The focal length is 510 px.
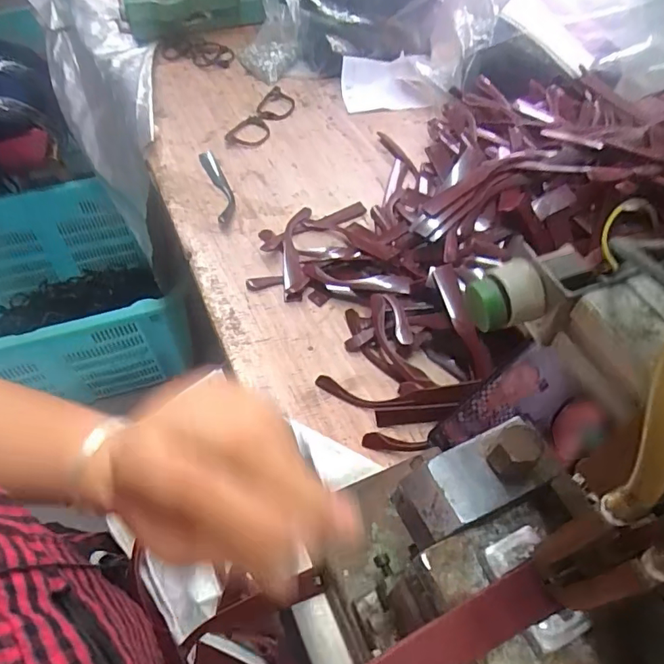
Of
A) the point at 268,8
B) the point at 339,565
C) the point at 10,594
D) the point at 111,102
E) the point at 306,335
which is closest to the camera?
the point at 10,594

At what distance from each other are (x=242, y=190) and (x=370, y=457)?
16.98 inches

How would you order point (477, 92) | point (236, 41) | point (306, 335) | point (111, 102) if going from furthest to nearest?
1. point (111, 102)
2. point (236, 41)
3. point (477, 92)
4. point (306, 335)

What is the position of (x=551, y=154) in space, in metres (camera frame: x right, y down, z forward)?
(0.221, -0.180, 0.530)

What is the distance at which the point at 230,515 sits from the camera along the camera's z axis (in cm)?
18.2

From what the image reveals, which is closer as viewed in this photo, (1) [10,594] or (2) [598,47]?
(1) [10,594]

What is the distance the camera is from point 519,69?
788 mm

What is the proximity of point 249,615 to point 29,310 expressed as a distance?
1.693 metres

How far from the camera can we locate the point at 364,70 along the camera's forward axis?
0.894m

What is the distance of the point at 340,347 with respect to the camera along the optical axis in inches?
20.98

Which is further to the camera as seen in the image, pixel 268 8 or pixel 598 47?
pixel 268 8

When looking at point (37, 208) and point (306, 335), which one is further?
point (37, 208)

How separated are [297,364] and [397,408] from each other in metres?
0.114

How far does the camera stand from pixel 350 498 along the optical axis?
1.278 feet

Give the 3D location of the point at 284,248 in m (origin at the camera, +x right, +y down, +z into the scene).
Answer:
(-0.059, -0.103, 0.626)

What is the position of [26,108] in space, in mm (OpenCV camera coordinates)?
(-801, -586, 1294)

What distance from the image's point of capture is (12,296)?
1.652 m

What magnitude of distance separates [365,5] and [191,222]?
0.490 metres

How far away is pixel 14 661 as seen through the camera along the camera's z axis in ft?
0.682

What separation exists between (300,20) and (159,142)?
1.216 feet

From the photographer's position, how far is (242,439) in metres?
0.193

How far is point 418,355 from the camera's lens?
52.8 centimetres

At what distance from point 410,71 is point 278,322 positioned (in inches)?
20.22
